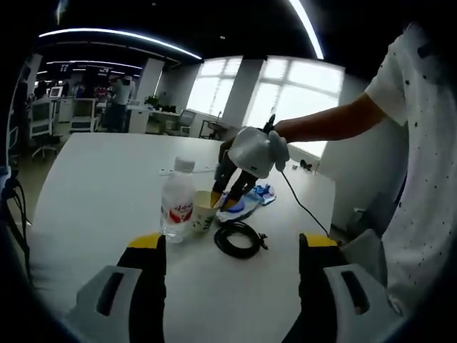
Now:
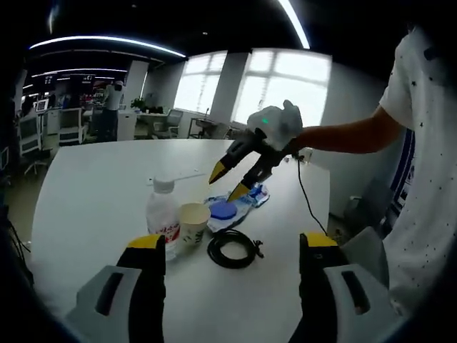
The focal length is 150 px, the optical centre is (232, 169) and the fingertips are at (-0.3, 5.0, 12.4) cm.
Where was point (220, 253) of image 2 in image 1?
[227, 241]
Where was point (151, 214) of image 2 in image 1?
[168, 192]
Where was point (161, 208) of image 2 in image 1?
[179, 187]
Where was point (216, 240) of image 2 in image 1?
[223, 230]
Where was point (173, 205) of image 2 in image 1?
[191, 186]
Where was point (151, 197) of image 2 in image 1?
[170, 177]
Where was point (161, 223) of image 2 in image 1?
[177, 201]
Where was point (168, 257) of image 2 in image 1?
[176, 239]
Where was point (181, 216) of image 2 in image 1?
[194, 200]
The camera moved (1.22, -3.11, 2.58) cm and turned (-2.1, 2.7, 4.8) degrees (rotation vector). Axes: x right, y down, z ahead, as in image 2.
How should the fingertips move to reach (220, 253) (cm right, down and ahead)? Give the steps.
Same point in image 1: (227, 241)
Lens distortion: too large to triangulate
Estimated depth ≈ 28.6 cm
Right of the camera ≈ -2.6 cm
Down from the camera ≈ 17.9 cm
From the fingertips = (right, down, depth) - fingertips = (-2.6, 17.9, 28.6) - (-0.3, 5.0, 12.4) = (-2.3, 12.9, 16.2) cm
Between the fingers? no
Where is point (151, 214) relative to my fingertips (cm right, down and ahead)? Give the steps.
Same point in image 1: (168, 192)
Lens distortion: too large to triangulate
Estimated depth ≈ 20.1 cm
Right of the camera ≈ -12.5 cm
Down from the camera ≈ 6.9 cm
From the fingertips = (right, down, depth) - fingertips = (-12.5, 6.9, 20.1) - (-0.3, 5.0, 12.4) = (-12.2, 1.9, 7.7) cm
Between the fingers? no
